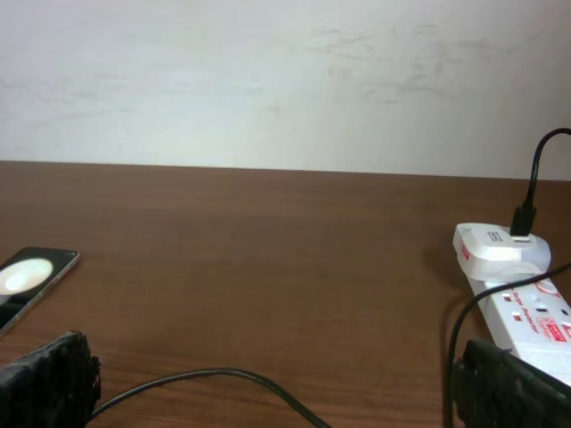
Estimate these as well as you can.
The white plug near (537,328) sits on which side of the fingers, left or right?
Right.
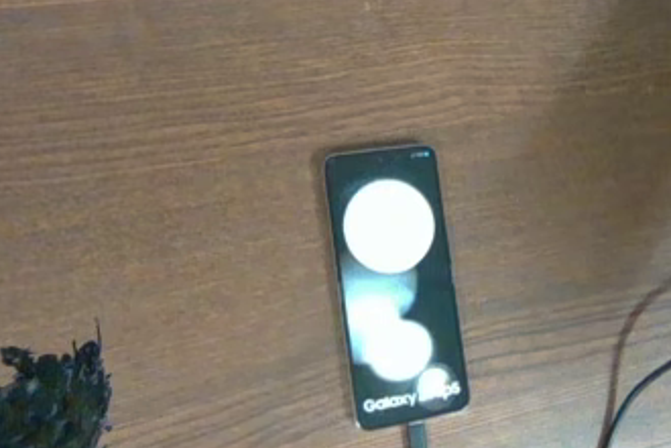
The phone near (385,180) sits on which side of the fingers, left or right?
Left.
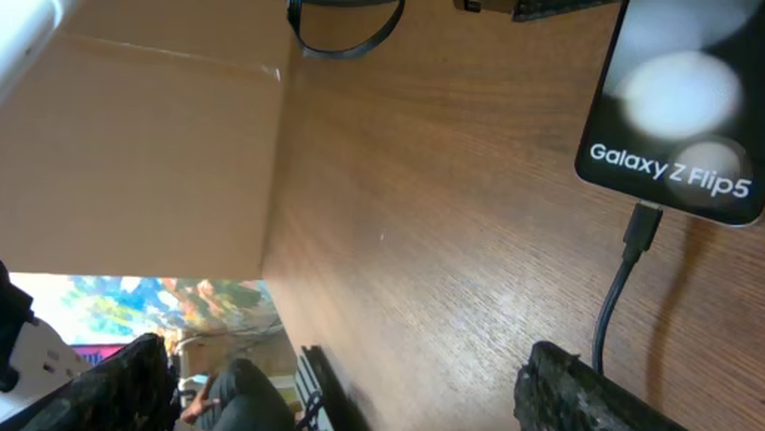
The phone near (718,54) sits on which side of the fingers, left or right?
Right.
